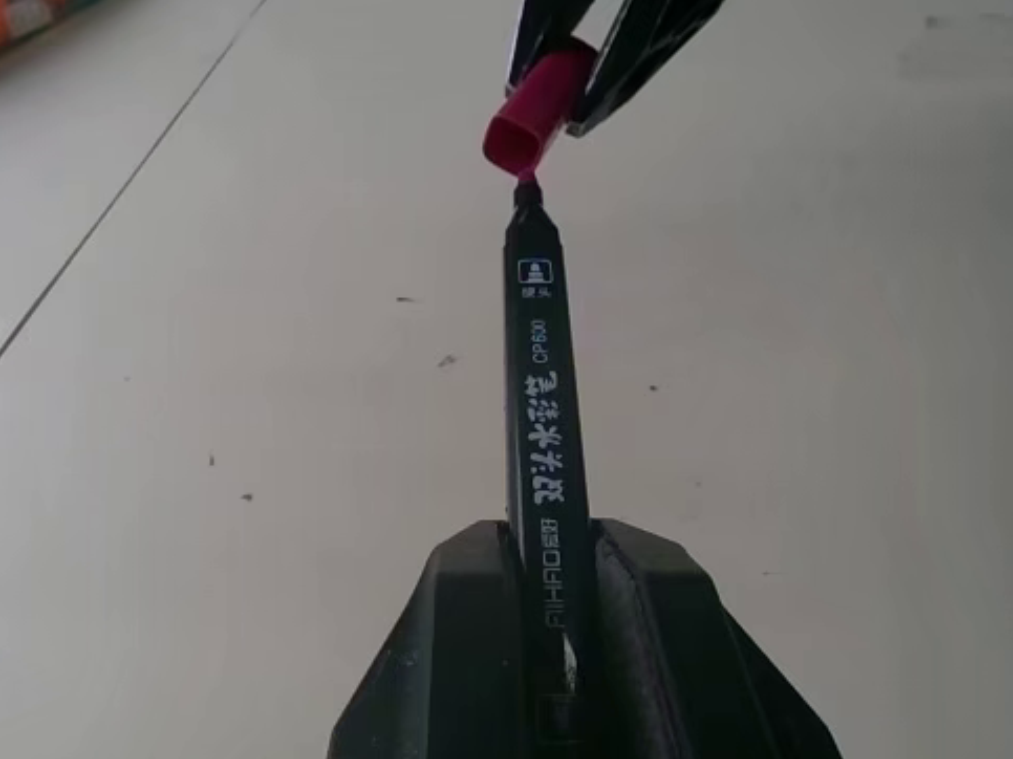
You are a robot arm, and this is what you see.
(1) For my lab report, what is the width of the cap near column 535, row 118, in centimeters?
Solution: Roughly 1.0 centimeters.
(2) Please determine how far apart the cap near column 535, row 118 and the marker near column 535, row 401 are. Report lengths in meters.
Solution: The distance is about 0.057 meters.
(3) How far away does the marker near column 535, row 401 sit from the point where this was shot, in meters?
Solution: About 0.099 meters from the camera.
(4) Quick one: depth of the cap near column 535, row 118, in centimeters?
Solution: The cap near column 535, row 118 sits about 12.9 centimeters away.
